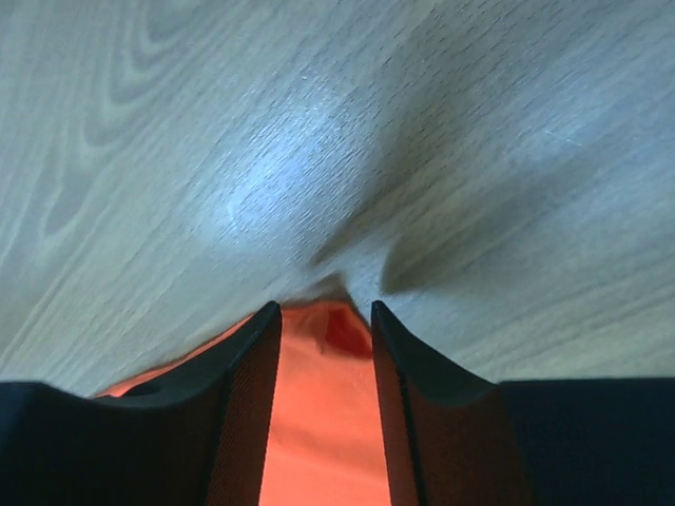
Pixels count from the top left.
3D dist the spot at pixel (375, 174) to the spot at pixel (449, 370) (inches): 2.9
Euclidean the spot at pixel (501, 140)–the spot at pixel (44, 56) (inches): 6.2
measured depth of the spot at pixel (375, 174) (inches): 5.3
the spot at pixel (44, 56) depth value (inches): 5.7
